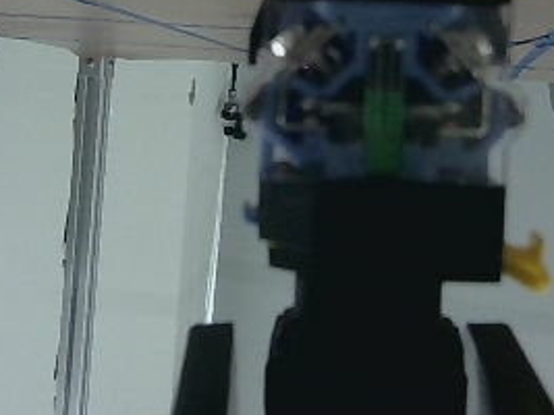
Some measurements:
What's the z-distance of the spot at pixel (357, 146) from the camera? ~12.7 cm
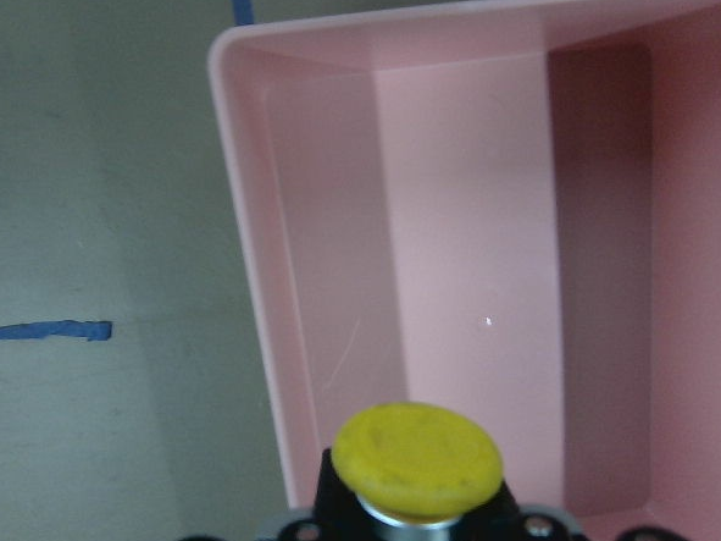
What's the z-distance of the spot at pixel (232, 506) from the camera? ~36.0 cm
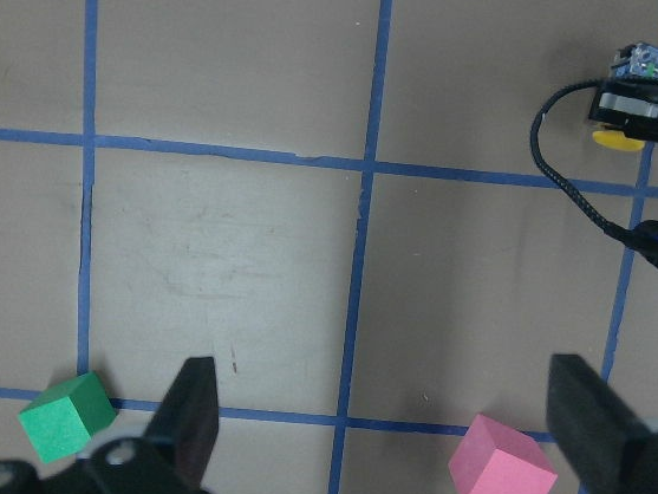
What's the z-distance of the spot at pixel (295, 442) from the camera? ~51.6 cm
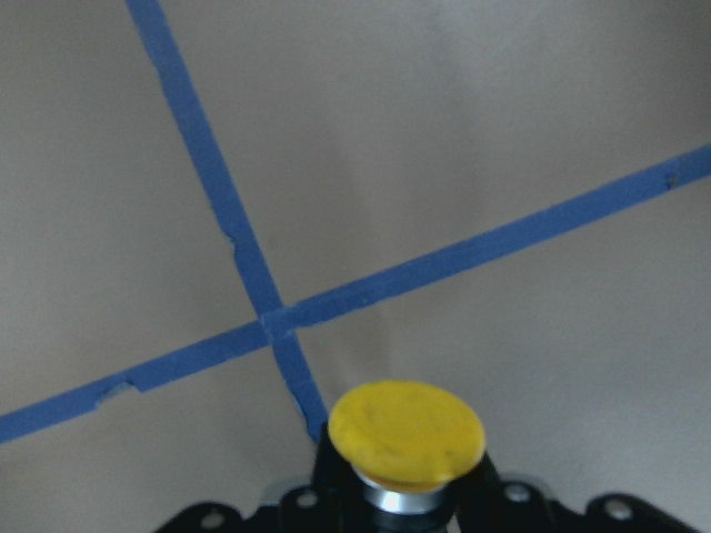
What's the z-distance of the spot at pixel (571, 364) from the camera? ~18.2 cm
